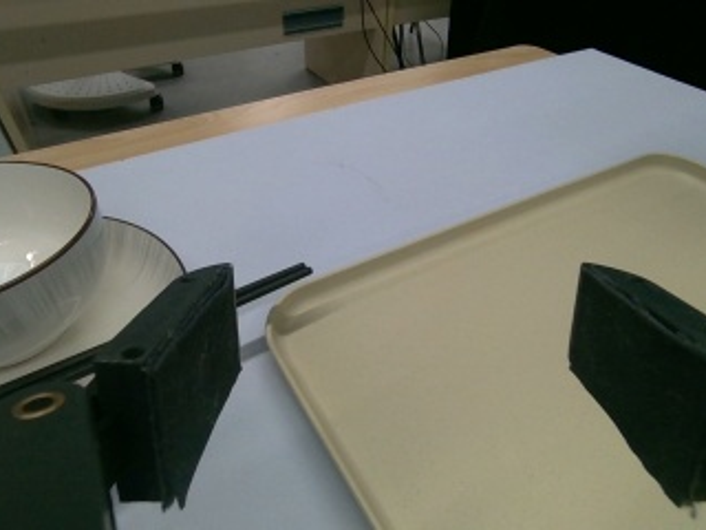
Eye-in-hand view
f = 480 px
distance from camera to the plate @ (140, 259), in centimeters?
Looks like 26.9 cm.

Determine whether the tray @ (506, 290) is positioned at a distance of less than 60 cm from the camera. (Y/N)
Y

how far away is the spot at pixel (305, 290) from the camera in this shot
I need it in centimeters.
About 27.0 cm from the camera.

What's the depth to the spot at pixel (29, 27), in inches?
42.7 in.

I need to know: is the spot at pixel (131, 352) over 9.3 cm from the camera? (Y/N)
N

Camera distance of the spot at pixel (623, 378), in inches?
Somewhere near 3.2 in.

